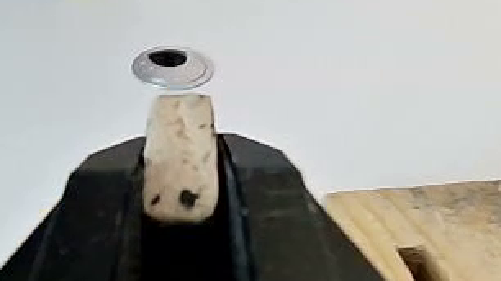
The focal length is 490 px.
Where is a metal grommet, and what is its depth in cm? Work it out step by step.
Pixel: (164, 66)
Edges: (133, 68), (212, 68)
Size in pixels = 212 − 133 = 79 px
True size ≈ 5.1 cm
Depth = focal length × true size / size in pixels = 490 × 5.1 / 79 = 31.6 cm
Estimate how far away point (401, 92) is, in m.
0.312
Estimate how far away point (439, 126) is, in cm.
28.7
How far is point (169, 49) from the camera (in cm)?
34.0
